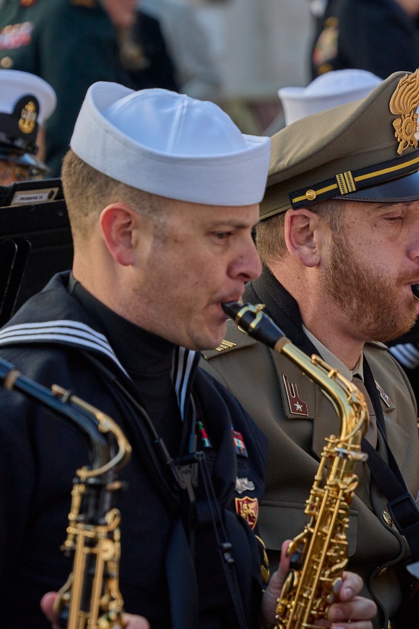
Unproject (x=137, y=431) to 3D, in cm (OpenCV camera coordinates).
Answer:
(-14, 23, 504)

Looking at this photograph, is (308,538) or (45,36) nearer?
(308,538)

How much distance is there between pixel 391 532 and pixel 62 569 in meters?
1.56

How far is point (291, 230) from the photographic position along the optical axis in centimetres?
670

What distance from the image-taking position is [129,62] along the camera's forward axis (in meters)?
14.5

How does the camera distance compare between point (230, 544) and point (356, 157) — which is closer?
point (230, 544)

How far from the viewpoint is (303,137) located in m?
6.69

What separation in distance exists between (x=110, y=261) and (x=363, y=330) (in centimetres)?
151

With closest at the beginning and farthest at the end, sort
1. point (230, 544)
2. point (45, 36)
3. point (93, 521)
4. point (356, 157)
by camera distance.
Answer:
point (93, 521), point (230, 544), point (356, 157), point (45, 36)

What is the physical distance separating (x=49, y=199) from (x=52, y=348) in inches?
48.1

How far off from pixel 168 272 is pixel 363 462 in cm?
113

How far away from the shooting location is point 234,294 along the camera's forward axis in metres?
5.25

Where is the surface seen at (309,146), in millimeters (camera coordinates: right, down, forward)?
(253, -423, 6517)

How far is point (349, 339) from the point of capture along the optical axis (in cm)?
668

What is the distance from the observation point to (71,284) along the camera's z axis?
539cm

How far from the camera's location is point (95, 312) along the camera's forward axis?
207 inches

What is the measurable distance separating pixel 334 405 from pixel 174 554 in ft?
3.20

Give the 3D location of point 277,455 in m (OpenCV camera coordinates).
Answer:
(0.16, 0.34, 6.22)

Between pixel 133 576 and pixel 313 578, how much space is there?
58 cm

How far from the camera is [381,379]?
7.25 m

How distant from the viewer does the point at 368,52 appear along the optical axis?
12.3 metres

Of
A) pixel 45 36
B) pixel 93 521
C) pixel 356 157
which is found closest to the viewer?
pixel 93 521
